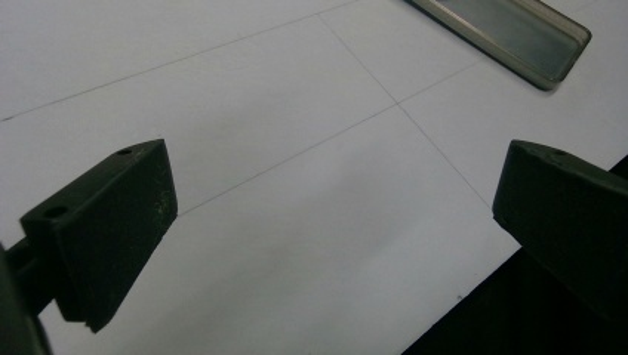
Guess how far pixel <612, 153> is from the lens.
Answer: 21.0 centimetres, roughly.
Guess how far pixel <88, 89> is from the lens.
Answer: 17.8 centimetres, roughly.
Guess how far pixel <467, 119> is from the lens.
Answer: 20.7 centimetres, roughly.
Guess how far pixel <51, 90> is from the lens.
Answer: 17.4 centimetres, roughly.
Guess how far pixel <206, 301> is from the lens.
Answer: 14.0 centimetres, roughly.
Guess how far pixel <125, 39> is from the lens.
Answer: 19.8 centimetres, roughly.
